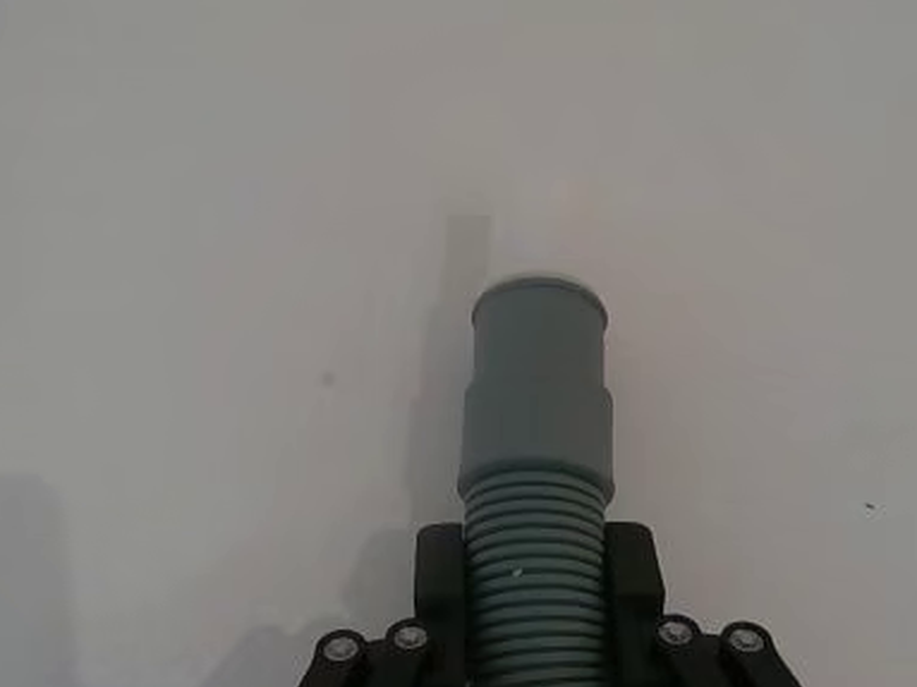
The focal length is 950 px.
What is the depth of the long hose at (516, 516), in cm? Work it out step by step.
True span: about 2.3 cm
Edges: (466, 518), (605, 513)
Apparent span = sqrt((605 - 466)^2 + (518 - 513)^2) = 139 px
Distance = focal length * true span / apparent span = 950 * 2.3 / 139 = 15.7 cm
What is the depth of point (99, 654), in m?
0.141
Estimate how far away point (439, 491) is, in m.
0.159
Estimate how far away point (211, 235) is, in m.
0.170
